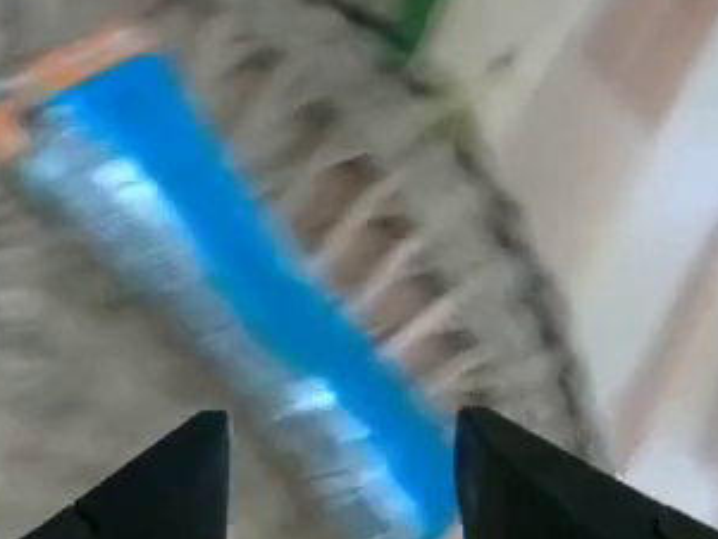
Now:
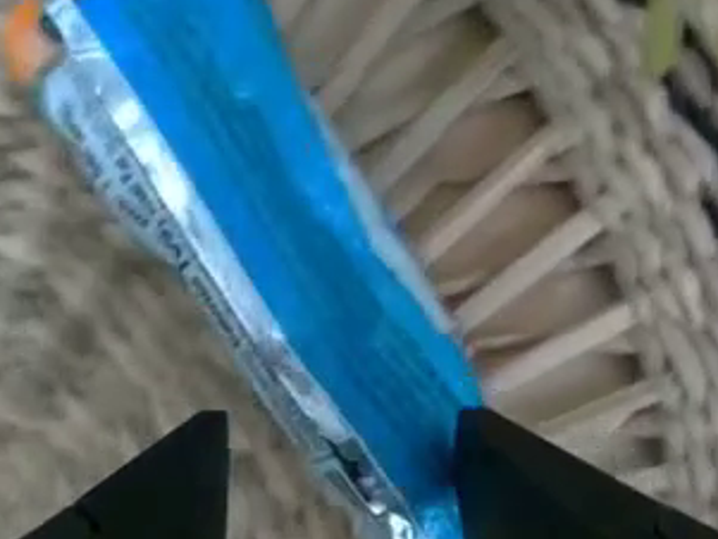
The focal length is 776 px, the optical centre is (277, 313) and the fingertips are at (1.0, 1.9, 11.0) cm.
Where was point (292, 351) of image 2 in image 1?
[253, 340]
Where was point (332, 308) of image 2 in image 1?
[273, 308]
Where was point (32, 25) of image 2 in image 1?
[10, 124]
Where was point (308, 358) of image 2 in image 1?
[265, 344]
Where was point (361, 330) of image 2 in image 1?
[294, 321]
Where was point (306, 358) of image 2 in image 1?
[263, 344]
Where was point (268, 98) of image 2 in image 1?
[205, 168]
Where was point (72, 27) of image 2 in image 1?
[59, 116]
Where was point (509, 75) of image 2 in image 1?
[340, 148]
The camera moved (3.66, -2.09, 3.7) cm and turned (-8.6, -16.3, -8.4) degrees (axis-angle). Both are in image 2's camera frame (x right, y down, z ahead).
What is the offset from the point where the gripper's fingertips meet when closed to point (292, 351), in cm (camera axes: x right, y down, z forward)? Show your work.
Match in image 1: (253, 340)
Lens distortion: small
With the camera's turn undone = (253, 340) rotated by (8.6, 16.3, 8.4) degrees = (483, 234)
Shift in x = 483 − 292 = 191 px
Pixels from centre = 483 − 277 = 206 px
Depth = (focal length × move right − pixels from centre × move ahead) / shift = (776 × 3.66 − 206 × 3.7) / 191 = (2840.16 − 762.2) / 191 = 2077.96 / 191 = 10.9 cm
Right of the camera = (x − centre x) × depth / focal length = (292 − 277) × 10.9 / 776 = 0.2 cm
Down from the camera = (y − centre y) × depth / focal length = (351 − 313) × 10.9 / 776 = 0.5 cm
Offset = (right, down, depth) − fingertips = (0.2, 0.5, 10.9) − (1.0, 1.9, 11.0) = (-0.8, -1.4, -0.1) cm
Would the fingertips close on that exact spot? maybe
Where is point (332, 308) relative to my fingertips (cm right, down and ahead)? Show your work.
Match in image 1: (273, 308)
Lens distortion: small
With the camera's turn undone = (273, 308) rotated by (8.6, 16.3, 8.4) degrees = (510, 204)
Shift in x = 510 − 332 = 178 px
Pixels from centre = 510 − 277 = 233 px
Depth = (focal length × move right − pixels from centre × move ahead) / shift = (776 × 3.66 − 233 × 3.7) / 178 = (2840.16 − 862.1) / 178 = 1978.06 / 178 = 11.1 cm
Right of the camera = (x − centre x) × depth / focal length = (332 − 277) × 11.1 / 776 = 0.8 cm
Down from the camera = (y − centre y) × depth / focal length = (308 − 313) × 11.1 / 776 = -0.1 cm
Offset = (right, down, depth) − fingertips = (0.8, -0.1, 11.1) − (1.0, 1.9, 11.0) = (-0.2, -2.0, 0.1) cm
Would the fingertips close on that exact spot? no
